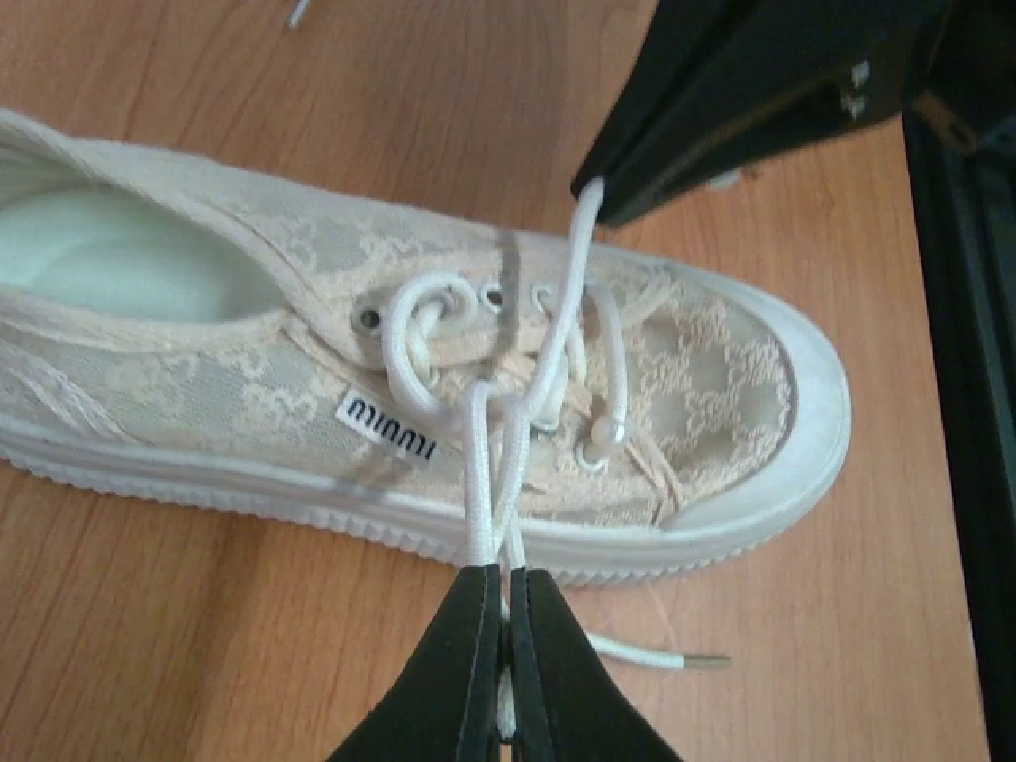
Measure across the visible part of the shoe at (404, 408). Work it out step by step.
Real size ≈ 8.9 cm
Edge pixels: (384, 544), (434, 212)
Size in pixels = √((434 - 384)² + (544 - 212)²) = 336 px
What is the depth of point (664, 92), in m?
0.14
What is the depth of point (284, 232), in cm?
13.8
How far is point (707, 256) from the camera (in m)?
0.25
